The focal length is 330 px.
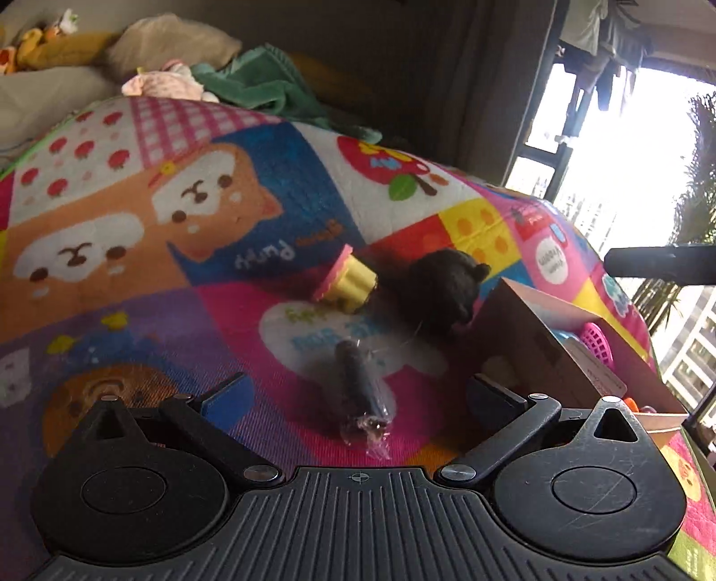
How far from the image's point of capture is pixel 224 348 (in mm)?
202

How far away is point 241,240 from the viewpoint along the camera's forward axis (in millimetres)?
324

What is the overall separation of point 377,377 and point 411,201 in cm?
22.5

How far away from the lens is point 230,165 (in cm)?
34.0

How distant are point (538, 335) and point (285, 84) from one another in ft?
2.553

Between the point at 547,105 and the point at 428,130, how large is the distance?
8.600 feet

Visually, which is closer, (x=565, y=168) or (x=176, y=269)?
(x=176, y=269)

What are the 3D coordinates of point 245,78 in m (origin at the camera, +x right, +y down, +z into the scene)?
(-0.285, -0.542, 0.675)

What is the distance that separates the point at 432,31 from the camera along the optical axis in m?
0.865

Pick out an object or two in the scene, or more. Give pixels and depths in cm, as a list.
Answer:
- pink basket (598, 344): 31.5 cm
- cardboard box (532, 352): 25.0 cm
- black plush toy (441, 294): 29.0 cm

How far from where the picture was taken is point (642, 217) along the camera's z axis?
5.511 feet

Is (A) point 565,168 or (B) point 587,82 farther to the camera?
(A) point 565,168

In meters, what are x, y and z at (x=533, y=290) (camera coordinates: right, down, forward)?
(0.193, -0.005, 0.337)

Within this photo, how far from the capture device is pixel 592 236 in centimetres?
212.6

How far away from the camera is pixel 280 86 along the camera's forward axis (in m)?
0.691

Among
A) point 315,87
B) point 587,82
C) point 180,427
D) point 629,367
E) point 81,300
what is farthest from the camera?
point 587,82

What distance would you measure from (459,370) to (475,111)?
2.368 ft

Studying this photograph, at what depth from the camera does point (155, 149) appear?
0.319 metres
